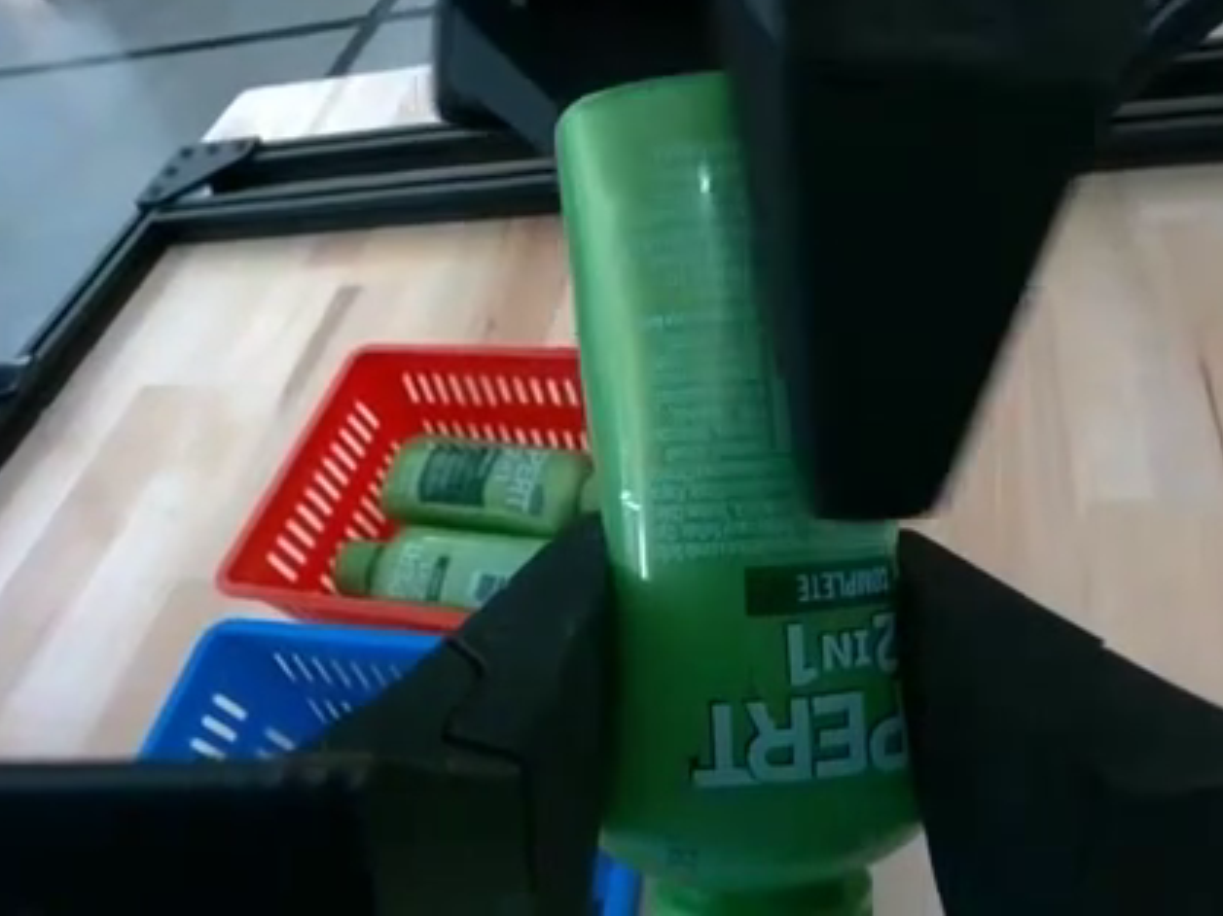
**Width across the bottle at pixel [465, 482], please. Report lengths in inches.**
My estimate is 1.3 in.

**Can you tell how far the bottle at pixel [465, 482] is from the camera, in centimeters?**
I'd say 35.1 cm.

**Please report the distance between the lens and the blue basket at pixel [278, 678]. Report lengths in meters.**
It's roughly 0.308 m from the lens.

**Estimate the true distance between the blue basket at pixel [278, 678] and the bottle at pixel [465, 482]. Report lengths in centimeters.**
I'd say 9.1 cm.

